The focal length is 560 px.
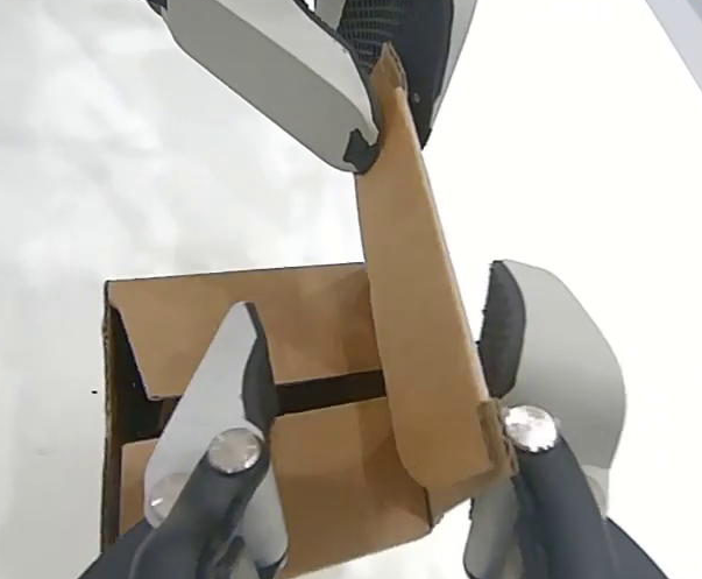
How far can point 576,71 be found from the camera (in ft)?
1.336

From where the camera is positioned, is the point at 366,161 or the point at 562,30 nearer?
the point at 366,161

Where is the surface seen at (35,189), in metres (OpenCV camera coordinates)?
(-0.138, -0.040, 0.255)

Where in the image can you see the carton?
(305, 336)

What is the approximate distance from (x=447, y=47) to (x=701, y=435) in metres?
0.263

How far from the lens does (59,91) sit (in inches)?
11.12

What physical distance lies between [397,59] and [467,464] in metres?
0.081

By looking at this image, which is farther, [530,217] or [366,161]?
[530,217]

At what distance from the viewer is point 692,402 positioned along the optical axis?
0.288m

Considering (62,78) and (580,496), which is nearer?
(580,496)

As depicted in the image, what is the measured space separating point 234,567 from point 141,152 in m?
0.241

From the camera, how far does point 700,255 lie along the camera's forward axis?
1.134 feet

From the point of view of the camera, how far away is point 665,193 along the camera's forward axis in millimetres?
366

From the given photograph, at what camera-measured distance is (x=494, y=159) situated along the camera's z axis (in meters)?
0.339

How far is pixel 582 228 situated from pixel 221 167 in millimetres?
207

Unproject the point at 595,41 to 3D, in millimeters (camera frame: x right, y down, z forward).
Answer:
(190, -192, 435)

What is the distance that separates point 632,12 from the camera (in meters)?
0.475

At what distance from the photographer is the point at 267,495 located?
0.270 ft
